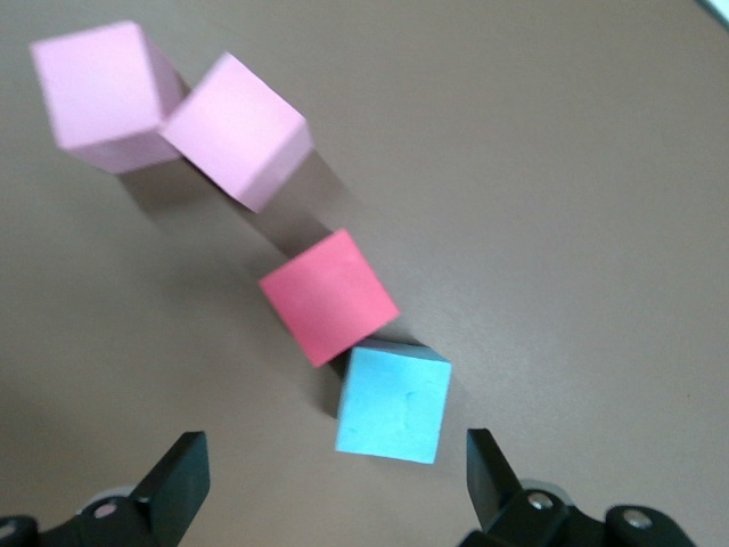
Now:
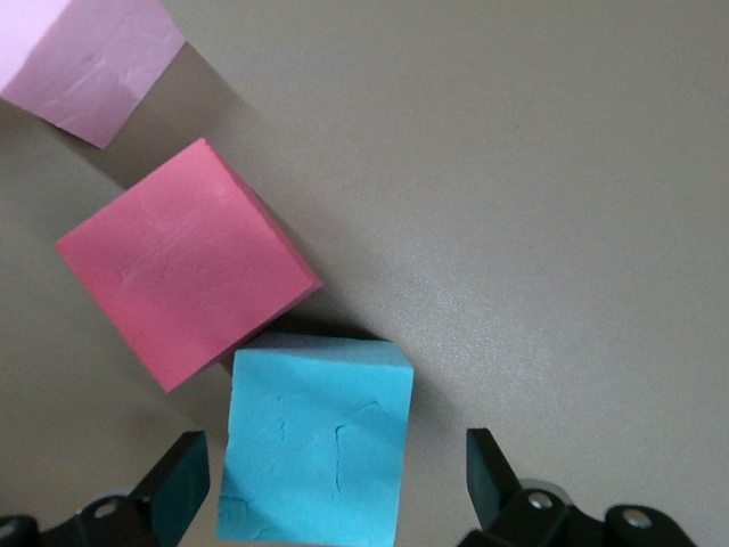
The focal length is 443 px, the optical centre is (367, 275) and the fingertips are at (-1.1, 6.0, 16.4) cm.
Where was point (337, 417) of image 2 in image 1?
[408, 387]
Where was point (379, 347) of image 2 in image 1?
[426, 350]
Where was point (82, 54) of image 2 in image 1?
[270, 169]
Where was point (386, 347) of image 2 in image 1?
[430, 350]
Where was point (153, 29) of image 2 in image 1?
[302, 148]
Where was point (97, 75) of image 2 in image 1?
[271, 177]
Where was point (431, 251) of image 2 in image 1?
[458, 291]
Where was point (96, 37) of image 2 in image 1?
[277, 159]
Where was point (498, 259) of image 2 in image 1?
[500, 299]
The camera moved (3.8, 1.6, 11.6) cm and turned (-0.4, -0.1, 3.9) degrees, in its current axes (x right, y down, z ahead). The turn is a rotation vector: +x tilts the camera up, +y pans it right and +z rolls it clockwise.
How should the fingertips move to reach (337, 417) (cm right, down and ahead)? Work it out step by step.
In image 1: (408, 387)
Lens distortion: small
Corrected for the turn = (408, 387) rotated by (0.4, 0.1, -3.9) degrees = (416, 381)
Shift in x = 416 − 337 = 79 px
Pixels from centre = 416 − 367 = 49 px
Depth = (focal length × move right − pixels from centre × move ahead) ÷ shift = (443 × 3.8 − 49 × 11.6) ÷ 79 = (1683.4 − 568.4) ÷ 79 = 1115 ÷ 79 = 14.1 cm
Right of the camera = (x − centre x) × depth ÷ focal length = (337 − 367) × 14.1 ÷ 443 = -1.0 cm
Down from the camera = (y − centre y) × depth ÷ focal length = (417 − 275) × 14.1 ÷ 443 = 4.5 cm
Offset = (right, down, depth) − fingertips = (-1.0, 4.5, 14.1) − (-1.1, 6.0, 16.4) = (0.1, -1.5, -2.3) cm
If I closed now, would that point be between the fingertips? maybe
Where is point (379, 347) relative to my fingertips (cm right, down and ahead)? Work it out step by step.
In image 1: (426, 350)
Lens distortion: small
Corrected for the turn = (426, 350) rotated by (0.4, 0.1, -3.9) degrees = (432, 343)
Shift in x = 432 − 379 = 53 px
Pixels from centre = 432 − 367 = 65 px
Depth = (focal length × move right − pixels from centre × move ahead) ÷ shift = (443 × 3.8 − 65 × 11.6) ÷ 53 = (1683.4 − 754) ÷ 53 = 929.4 ÷ 53 = 17.5 cm
Right of the camera = (x − centre x) × depth ÷ focal length = (379 − 367) × 17.5 ÷ 443 = 0.5 cm
Down from the camera = (y − centre y) × depth ÷ focal length = (347 − 275) × 17.5 ÷ 443 = 2.8 cm
Offset = (right, down, depth) − fingertips = (0.5, 2.8, 17.5) − (-1.1, 6.0, 16.4) = (1.6, -3.2, 1.1) cm
If I closed now, would that point be between the fingertips? no
